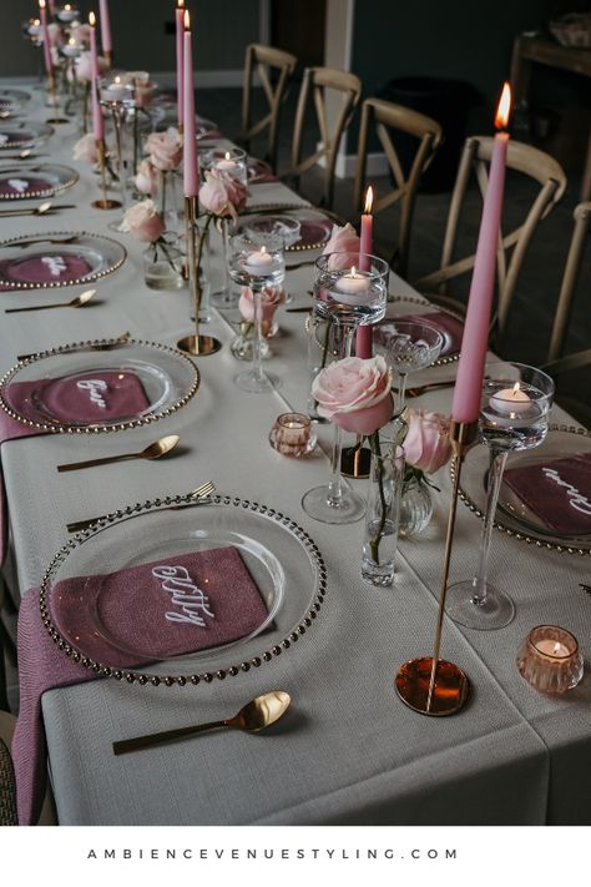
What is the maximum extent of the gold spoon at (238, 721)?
Maybe 0.17m.

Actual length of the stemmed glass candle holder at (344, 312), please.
0.31m, roughly.

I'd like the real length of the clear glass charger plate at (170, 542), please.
Approximately 0.30m.

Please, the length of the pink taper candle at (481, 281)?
Around 0.27m long.

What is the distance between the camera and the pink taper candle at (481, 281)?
The camera is 1.04m from the pink taper candle at (481, 281).

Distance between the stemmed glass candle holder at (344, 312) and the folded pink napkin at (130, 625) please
Approximately 0.43m.

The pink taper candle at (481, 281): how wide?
Somewhere near 0.02m.

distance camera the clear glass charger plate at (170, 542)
That's 1.47m.

